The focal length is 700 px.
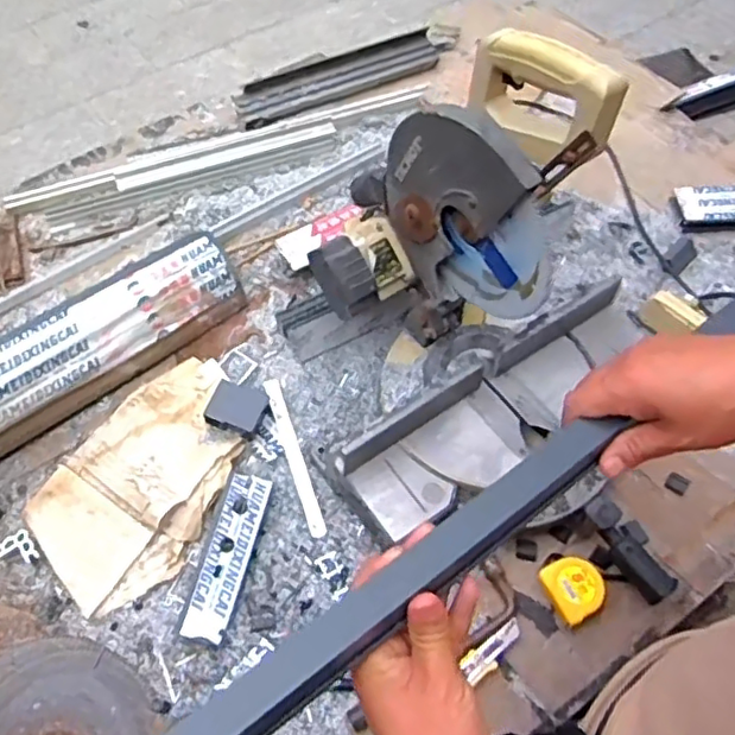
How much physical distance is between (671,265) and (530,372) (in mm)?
377

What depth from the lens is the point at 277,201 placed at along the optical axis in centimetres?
120.6

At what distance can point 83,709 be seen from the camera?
831 mm

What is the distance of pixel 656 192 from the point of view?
1.287 m

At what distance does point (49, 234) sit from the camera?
1153 mm

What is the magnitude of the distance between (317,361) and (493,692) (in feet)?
1.605

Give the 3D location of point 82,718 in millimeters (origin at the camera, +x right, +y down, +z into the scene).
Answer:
(-334, 409, 827)

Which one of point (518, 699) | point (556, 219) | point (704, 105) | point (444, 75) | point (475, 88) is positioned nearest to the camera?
point (475, 88)

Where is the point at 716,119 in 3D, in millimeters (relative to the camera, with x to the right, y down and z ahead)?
(1197, -860, 2450)

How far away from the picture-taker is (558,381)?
99.0 cm

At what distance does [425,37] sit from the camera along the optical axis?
1.394m

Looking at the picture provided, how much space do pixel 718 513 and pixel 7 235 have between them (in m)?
1.169

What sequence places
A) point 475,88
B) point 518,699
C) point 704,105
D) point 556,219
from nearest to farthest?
point 475,88, point 518,699, point 556,219, point 704,105

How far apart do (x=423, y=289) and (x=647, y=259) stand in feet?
1.485

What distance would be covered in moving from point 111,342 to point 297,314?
27.8cm

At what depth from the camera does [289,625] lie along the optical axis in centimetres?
87.9

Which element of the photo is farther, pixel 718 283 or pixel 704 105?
pixel 704 105

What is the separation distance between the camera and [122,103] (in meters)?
2.411

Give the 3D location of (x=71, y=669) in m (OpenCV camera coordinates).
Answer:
(-0.359, 0.364, 0.853)

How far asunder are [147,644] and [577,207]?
96.5 cm

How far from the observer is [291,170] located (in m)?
1.249

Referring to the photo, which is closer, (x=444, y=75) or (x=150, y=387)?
(x=150, y=387)

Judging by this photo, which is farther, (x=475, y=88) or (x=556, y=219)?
(x=556, y=219)
